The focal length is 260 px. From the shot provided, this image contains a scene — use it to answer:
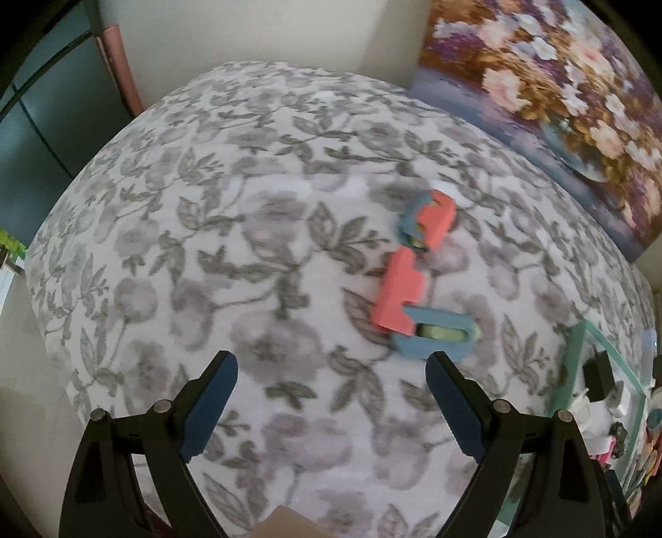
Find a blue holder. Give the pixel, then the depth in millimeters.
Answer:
(439, 335), 177 millimeters

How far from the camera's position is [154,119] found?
33.2cm

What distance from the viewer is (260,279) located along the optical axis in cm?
20.9

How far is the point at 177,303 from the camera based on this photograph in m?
0.199

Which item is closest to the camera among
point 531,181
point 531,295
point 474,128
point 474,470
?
point 474,470

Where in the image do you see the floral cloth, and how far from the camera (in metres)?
(232, 265), 0.214 metres

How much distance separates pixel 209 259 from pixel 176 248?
0.044 m

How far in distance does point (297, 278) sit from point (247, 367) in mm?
83

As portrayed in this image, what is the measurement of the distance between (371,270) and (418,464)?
168 millimetres

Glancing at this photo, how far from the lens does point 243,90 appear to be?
13.76 inches

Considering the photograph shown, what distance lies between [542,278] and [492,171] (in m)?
0.161

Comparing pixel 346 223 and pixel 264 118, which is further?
pixel 264 118

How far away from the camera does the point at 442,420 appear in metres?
0.168

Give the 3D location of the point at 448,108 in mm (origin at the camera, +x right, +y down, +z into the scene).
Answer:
(204, -303, 324)

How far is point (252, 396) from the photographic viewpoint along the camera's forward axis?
0.571ft

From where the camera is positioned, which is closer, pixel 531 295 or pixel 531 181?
pixel 531 295

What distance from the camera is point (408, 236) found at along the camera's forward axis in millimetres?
228

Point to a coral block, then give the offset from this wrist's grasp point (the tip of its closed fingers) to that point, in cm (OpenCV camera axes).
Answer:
(399, 292), offset (5.3, -2.9, 5.5)

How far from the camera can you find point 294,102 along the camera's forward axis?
32.2 cm

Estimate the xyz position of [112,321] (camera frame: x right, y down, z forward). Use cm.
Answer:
(-22.3, 3.8, 18.8)
